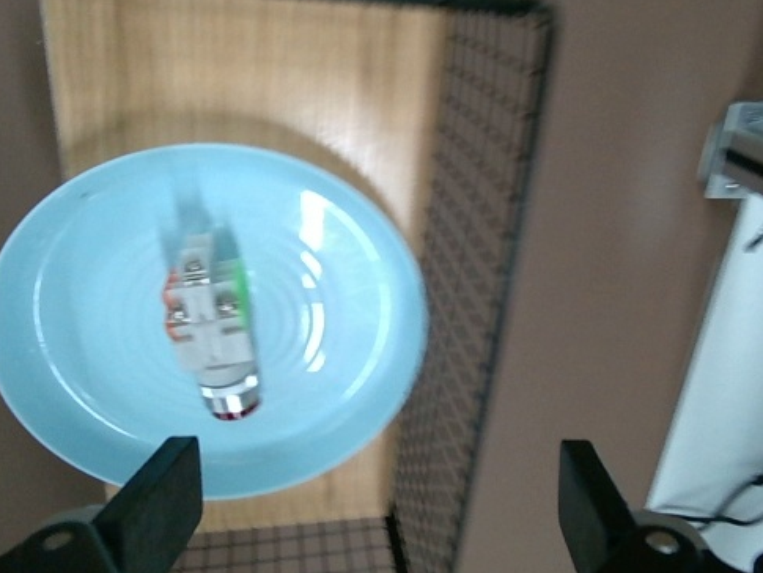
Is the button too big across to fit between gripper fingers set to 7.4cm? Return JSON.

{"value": false}

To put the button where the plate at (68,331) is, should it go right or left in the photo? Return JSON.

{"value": "left"}

